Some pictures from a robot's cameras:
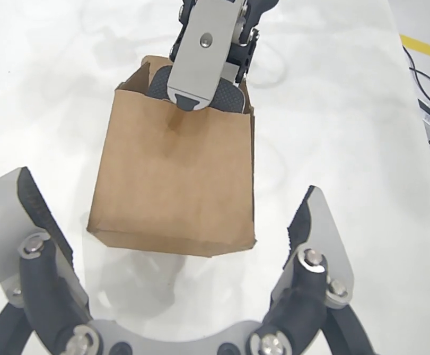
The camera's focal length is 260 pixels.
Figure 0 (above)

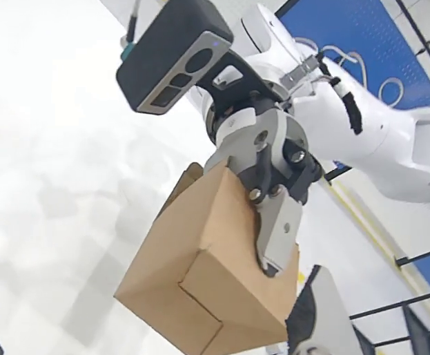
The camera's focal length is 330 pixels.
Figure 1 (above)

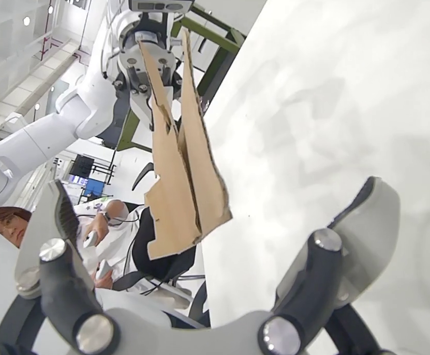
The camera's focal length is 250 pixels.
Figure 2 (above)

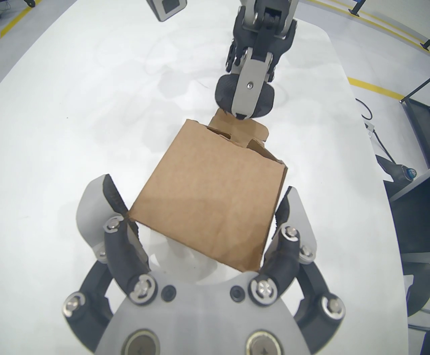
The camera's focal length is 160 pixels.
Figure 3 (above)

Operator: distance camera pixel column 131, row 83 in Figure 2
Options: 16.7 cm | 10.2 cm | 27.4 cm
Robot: 27.4 cm
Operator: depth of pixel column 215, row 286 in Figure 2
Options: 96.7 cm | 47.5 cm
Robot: 47.5 cm
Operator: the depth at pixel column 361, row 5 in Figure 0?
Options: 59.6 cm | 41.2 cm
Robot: 41.2 cm
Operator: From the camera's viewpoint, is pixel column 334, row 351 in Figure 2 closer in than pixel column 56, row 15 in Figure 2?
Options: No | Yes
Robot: Yes
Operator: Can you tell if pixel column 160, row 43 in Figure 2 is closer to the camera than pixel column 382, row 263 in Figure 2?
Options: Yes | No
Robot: No
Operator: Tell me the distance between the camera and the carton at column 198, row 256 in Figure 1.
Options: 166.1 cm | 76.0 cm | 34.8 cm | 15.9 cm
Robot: 15.9 cm
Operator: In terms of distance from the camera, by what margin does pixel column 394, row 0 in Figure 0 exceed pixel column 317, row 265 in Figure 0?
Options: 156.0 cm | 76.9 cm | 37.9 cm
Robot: 156.0 cm
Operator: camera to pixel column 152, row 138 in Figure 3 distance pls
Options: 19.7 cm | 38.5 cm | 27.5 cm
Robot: 19.7 cm
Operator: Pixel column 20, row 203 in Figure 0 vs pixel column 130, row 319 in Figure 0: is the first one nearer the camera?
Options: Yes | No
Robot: Yes
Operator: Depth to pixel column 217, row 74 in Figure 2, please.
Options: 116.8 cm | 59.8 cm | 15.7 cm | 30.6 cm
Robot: 116.8 cm
